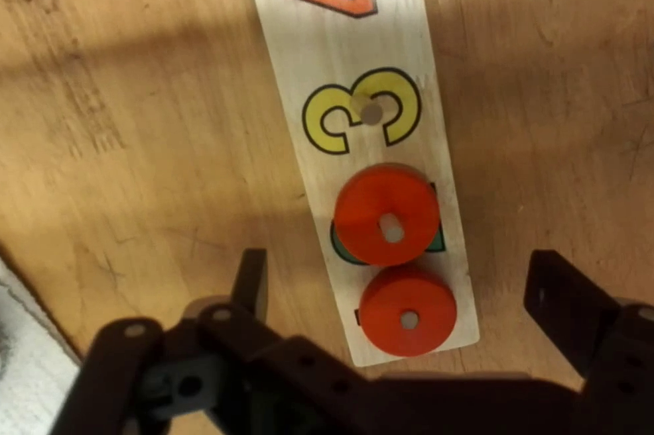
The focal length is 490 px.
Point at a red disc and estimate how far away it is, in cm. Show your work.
Position in the image: (406, 310)
Endpoints: (363, 294), (451, 331)
Apparent size = sqrt((451 - 363)**2 + (331 - 294)**2) = 95 px
Actual size ~ 3.7 cm
Depth = focal length * actual size / apparent size = 490 * 3.7 / 95 = 19.1 cm
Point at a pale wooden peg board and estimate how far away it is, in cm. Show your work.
Position in the image: (327, 45)
Endpoints: (298, 163), (445, 134)
Apparent size = sqrt((445 - 298)**2 + (163 - 134)**2) = 150 px
Actual size ~ 5.6 cm
Depth = focal length * actual size / apparent size = 490 * 5.6 / 150 = 18.3 cm
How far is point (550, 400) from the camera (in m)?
0.089
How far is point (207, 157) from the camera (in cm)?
18.7
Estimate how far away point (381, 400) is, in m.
0.079
